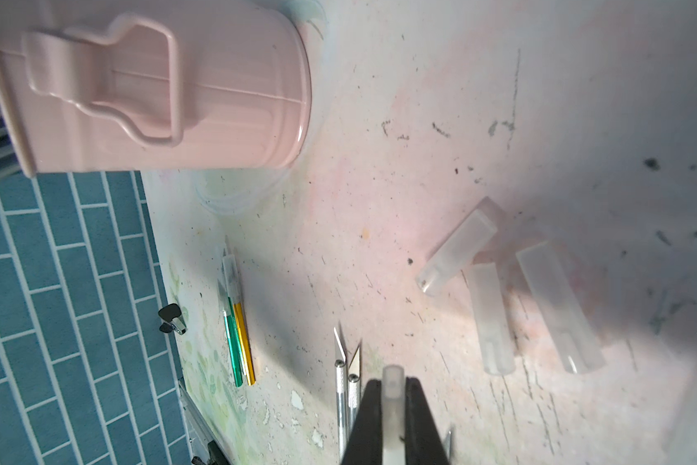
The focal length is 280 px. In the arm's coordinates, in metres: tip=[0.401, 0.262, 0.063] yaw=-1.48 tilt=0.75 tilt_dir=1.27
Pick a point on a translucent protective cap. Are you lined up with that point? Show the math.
Translucent protective cap: pixel (393, 387)
Spot straight below the gripper: (457, 330)
Offset right in the image ≈ 0.006 m (as if seen from straight overhead; perspective puts the point's pixel left of the landing spot)
Offset up in the image ≈ 0.007 m (as if seen from straight overhead; perspective puts the point's pixel below the landing spot)
Image right, in the arm's axes = (cos(yaw), sin(yaw)) = (cos(-1.48), sin(-1.48)) = (0.091, -0.996)
Image up, in the arm's axes = (-sin(yaw), cos(yaw)) = (0.996, 0.091)
Move = offset right × image right + offset up × image up = 0.006 × (0.091, -0.996) + 0.007 × (0.996, 0.091) = (0.008, -0.005) m
Target = tip + move = (0.401, 0.262) + (0.008, -0.005) = (0.409, 0.257) m
Length of the move = √(0.008² + (-0.005)²) = 0.009 m
Lined up (within 0.02 m)? 0.009 < 0.02, so yes
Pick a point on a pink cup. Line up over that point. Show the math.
Pink cup: pixel (158, 81)
Spot straight below the gripper: (457, 330)
Offset right in the image ≈ -0.095 m
Offset up in the image ≈ 0.100 m
Image right, in the arm's axes = (cos(yaw), sin(yaw)) = (cos(-1.48), sin(-1.48)) = (0.091, -0.996)
Image up, in the arm's axes = (-sin(yaw), cos(yaw)) = (0.996, 0.091)
Move = offset right × image right + offset up × image up = -0.095 × (0.091, -0.996) + 0.100 × (0.996, 0.091) = (0.091, 0.104) m
Target = tip + move = (0.401, 0.262) + (0.091, 0.104) = (0.492, 0.366) m
Length of the move = √(0.091² + 0.104²) = 0.138 m
Lined up before moving (within 0.02 m)? 0.138 ≥ 0.02, so no
